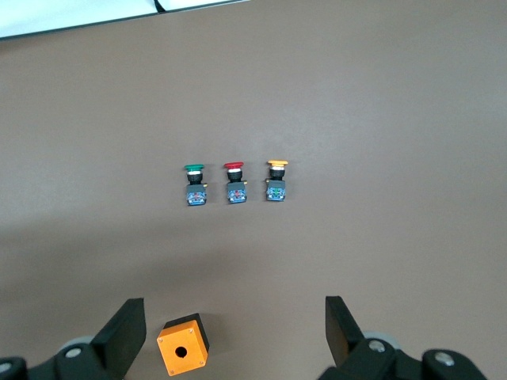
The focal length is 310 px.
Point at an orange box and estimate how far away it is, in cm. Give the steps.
Pixel: (184, 346)
Endpoints: (161, 352), (206, 337)
Apparent size = sqrt((206 - 161)^2 + (352 - 337)^2) = 47 px
True size ≈ 8.8 cm
Distance = focal length * true size / apparent size = 310 * 8.8 / 47 = 58.0 cm
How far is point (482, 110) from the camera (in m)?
0.607
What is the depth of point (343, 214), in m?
0.617
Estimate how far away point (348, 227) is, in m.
0.619
